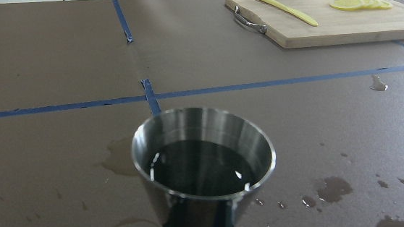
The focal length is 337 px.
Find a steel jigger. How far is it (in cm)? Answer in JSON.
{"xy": [201, 166], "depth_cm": 13.7}
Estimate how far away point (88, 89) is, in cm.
37.6
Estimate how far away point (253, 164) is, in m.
0.127
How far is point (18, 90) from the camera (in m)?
0.370
